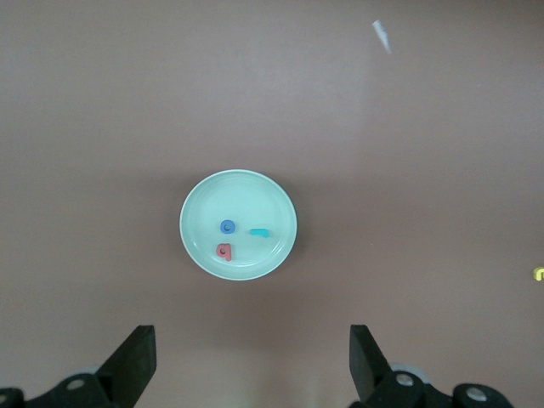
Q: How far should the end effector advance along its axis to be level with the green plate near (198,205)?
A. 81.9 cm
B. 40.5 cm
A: B.
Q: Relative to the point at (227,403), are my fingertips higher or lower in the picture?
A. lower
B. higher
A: B.
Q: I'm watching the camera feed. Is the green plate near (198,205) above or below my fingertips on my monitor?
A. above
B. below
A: A.
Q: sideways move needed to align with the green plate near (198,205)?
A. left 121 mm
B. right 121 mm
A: A.
